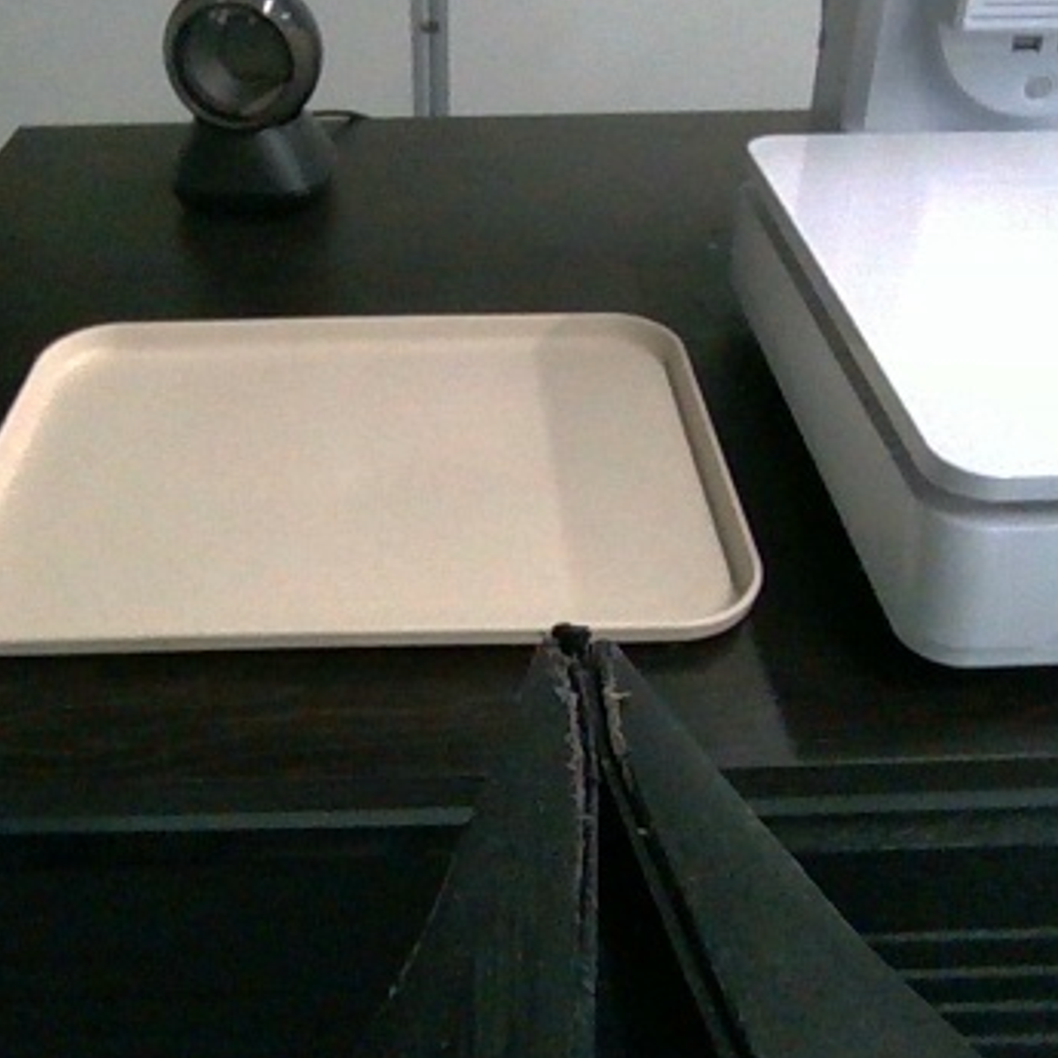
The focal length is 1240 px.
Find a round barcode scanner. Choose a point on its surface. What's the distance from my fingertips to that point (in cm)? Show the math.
Where the fingertips would meet: at (575, 669), depth ≈ 10.0 cm
Round barcode scanner: at (240, 38), depth ≈ 69.9 cm
Ahead = object depth - fingertip depth = 69.9 - 10.0 = 59.9 cm
Right of the fingertips ≈ -13.7 cm
Down from the fingertips ≈ -22.2 cm
Distance = √(ahead² + right² + down²) = √(59.9² + (-13.7)² + (-22.2)²) = 65.3 cm
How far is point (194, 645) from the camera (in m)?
0.419
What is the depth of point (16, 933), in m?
0.407
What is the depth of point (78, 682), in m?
0.415
